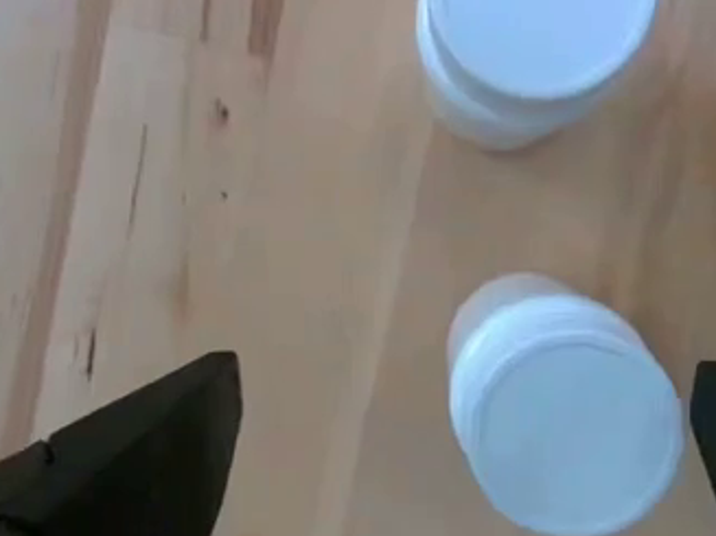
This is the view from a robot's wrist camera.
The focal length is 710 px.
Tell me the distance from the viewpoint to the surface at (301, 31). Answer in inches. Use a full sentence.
The range from the camera to the surface at (301, 31) is 7.2 in.
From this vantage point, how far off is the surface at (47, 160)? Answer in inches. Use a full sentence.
From where the picture was taken, the surface at (47, 160) is about 7.6 in away.
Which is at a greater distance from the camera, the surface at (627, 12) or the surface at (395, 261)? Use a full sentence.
Between the surface at (395, 261) and the surface at (627, 12), the one that lies farther from the camera is the surface at (395, 261).
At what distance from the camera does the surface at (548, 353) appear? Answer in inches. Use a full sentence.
From where the picture was taken, the surface at (548, 353) is about 4.5 in away.
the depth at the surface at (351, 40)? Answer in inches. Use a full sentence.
In this image, the depth of the surface at (351, 40) is roughly 7.1 in.
